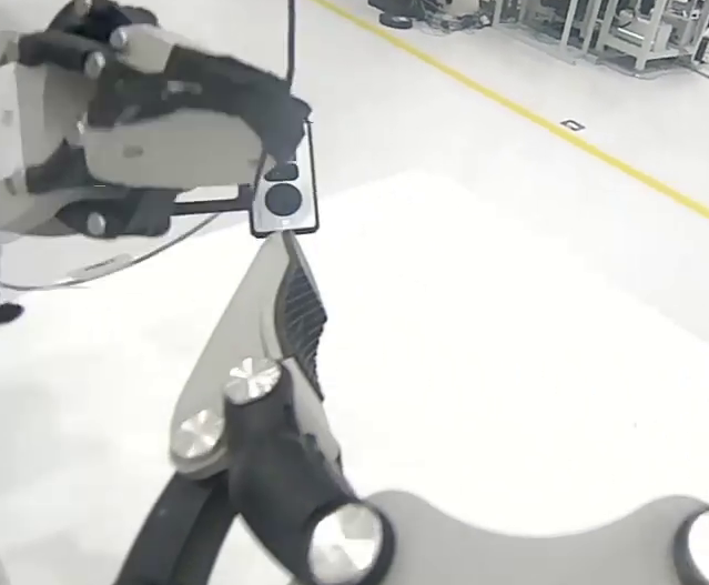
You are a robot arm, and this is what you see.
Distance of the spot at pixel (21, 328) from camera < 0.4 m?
nope
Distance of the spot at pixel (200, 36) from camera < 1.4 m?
nope
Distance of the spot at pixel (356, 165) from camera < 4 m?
yep
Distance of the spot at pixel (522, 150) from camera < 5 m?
yep
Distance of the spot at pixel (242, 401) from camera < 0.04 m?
nope
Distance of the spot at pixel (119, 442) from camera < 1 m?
yep
